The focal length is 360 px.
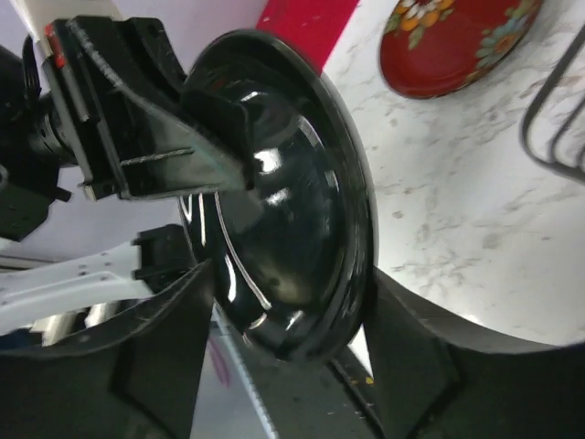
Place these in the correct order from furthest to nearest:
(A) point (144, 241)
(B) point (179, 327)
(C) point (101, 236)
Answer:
(C) point (101, 236), (A) point (144, 241), (B) point (179, 327)

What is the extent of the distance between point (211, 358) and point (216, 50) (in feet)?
1.635

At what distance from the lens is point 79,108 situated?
0.642ft

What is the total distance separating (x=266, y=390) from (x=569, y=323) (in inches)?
13.08

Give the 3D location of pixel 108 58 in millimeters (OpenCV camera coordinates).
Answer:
(-95, -85, 185)

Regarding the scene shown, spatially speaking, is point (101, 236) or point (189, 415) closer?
point (189, 415)

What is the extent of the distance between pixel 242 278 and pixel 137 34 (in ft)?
0.496

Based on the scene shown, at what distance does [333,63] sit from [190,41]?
290mm

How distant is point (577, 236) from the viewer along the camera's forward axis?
0.248 meters

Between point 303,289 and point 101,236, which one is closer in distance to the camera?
point 303,289

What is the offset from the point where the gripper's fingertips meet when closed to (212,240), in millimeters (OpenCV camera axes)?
(-46, -8, 69)

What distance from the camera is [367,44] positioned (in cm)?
44.2

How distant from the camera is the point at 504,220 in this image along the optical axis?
28.6cm

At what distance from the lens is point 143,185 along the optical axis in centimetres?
21.4

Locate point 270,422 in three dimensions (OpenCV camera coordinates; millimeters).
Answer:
(-25, 244, 429)

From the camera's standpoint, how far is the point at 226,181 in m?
0.186

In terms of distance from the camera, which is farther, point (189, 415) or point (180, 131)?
point (180, 131)

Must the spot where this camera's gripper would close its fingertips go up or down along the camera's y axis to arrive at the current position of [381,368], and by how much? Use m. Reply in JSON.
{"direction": "down", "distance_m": 0.026}

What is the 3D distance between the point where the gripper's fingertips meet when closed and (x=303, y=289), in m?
0.027

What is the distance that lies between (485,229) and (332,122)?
23.3cm

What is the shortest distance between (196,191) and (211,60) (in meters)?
0.069

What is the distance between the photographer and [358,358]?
1.186ft

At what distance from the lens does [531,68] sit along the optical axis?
293 millimetres

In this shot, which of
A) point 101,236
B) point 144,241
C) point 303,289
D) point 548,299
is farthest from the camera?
point 101,236

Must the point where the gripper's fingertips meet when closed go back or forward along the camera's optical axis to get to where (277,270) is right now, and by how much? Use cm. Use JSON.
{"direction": "forward", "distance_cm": 3.4}

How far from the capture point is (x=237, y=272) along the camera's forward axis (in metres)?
0.203

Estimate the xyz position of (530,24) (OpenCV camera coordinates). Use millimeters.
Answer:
(193, -157, 284)
